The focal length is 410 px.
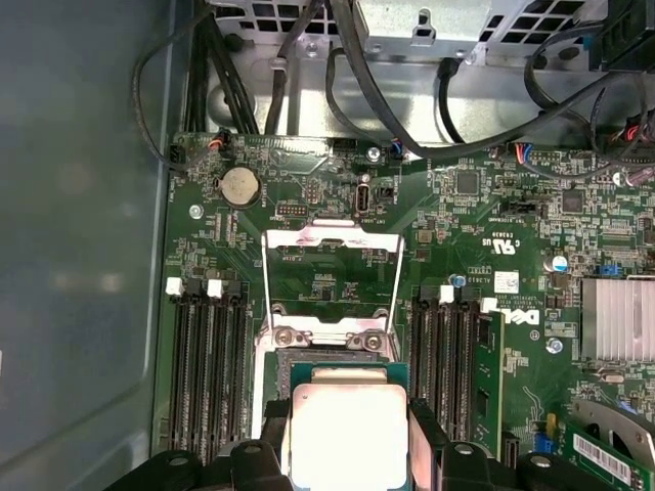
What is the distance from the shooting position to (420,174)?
0.725 feet

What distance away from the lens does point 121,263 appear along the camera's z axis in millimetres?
180

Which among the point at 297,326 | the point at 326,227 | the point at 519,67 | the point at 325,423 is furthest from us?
the point at 519,67

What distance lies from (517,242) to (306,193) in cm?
11.7

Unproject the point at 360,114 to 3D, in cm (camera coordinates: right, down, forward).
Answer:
(2.1, -7.9, 23.7)

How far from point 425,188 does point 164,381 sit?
17.2cm

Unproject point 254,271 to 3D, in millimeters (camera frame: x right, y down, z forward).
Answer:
(-38, 12, 217)

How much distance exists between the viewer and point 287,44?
230mm

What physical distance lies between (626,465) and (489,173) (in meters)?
0.144

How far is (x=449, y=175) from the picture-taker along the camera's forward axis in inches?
8.70

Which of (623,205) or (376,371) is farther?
(623,205)

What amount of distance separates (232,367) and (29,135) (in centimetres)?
13.8

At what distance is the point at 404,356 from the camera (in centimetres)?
21.3

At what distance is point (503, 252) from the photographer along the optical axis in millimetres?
218

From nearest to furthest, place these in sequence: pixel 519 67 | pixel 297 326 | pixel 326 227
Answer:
pixel 326 227 < pixel 297 326 < pixel 519 67

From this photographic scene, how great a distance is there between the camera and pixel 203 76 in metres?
0.238

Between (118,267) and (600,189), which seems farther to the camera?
(600,189)

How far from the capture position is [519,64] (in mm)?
240

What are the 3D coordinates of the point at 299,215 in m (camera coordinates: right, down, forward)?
(-0.014, -0.019, 0.219)

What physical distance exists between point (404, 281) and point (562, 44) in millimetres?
164

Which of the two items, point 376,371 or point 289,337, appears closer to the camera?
point 376,371

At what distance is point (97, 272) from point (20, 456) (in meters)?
0.067

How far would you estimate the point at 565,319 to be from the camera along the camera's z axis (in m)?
0.216
